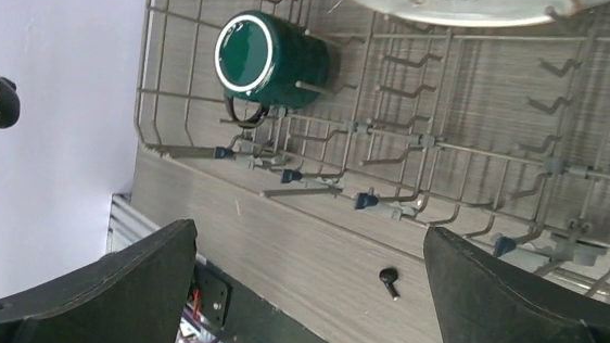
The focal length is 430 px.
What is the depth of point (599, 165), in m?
0.310
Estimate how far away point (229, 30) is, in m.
0.398
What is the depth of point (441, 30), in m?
0.392
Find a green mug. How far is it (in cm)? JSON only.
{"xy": [265, 53], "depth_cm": 37.7}
